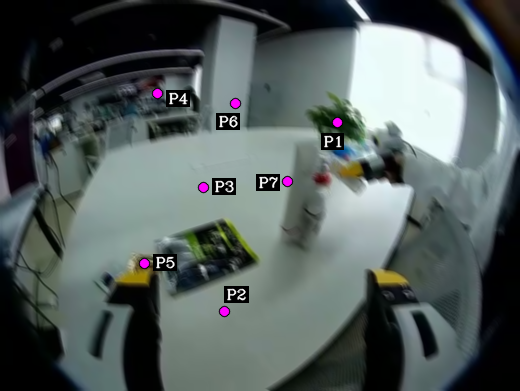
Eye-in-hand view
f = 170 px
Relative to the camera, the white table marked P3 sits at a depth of 46.2 cm.
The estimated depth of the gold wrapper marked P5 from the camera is 22.8 cm.
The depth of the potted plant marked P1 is 92.0 cm.
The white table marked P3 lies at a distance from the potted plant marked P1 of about 88.1 cm.
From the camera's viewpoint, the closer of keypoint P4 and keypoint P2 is keypoint P2.
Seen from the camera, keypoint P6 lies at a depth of 277.3 cm.
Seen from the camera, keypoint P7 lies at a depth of 54.3 cm.
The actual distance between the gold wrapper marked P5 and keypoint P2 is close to 16.1 cm.
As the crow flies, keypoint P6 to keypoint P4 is 340.4 cm.
